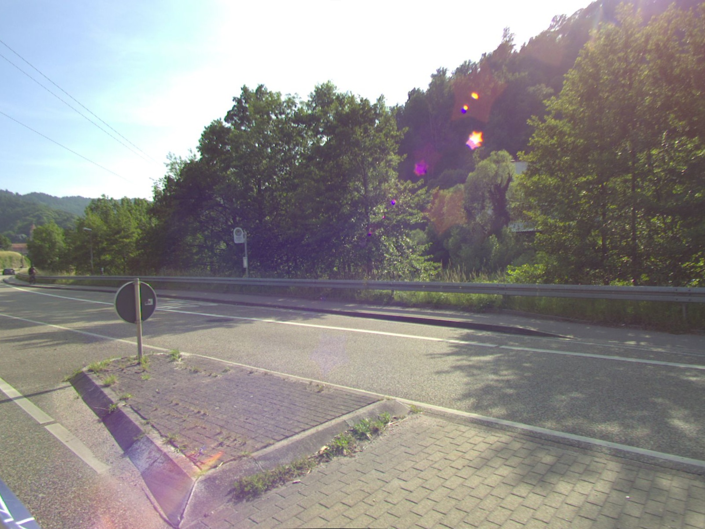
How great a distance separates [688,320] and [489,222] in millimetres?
42103

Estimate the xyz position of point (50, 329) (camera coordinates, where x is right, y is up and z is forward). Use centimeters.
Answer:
(-775, -160, 1102)

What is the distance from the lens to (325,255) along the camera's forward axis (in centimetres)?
1850

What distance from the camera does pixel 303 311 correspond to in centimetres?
1566

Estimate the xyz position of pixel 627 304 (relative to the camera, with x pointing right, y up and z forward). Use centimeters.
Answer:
(632, -89, 1034)

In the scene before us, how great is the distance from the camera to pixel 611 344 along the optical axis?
8.39 metres

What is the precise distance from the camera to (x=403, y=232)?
64.8ft

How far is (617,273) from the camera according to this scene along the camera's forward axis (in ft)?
42.2

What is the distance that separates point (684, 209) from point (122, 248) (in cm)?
4836

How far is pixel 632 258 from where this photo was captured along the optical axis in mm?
14161

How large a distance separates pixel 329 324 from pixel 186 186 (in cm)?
2196

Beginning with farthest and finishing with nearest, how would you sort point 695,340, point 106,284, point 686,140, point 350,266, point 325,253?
point 106,284
point 350,266
point 325,253
point 686,140
point 695,340

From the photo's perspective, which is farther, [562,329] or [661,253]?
[661,253]

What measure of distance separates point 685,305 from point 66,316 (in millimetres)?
17472

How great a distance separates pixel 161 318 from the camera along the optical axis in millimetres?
13679

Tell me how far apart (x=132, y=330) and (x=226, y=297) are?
10.5 metres

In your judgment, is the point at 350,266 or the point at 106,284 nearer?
the point at 350,266

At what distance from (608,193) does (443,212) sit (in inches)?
1920

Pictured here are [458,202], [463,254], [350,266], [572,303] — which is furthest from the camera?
[458,202]

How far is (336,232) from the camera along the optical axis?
1781cm

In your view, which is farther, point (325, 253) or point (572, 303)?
point (325, 253)

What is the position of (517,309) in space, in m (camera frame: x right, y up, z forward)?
(4.40, -1.17, 11.88)

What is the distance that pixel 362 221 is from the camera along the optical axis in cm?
1926
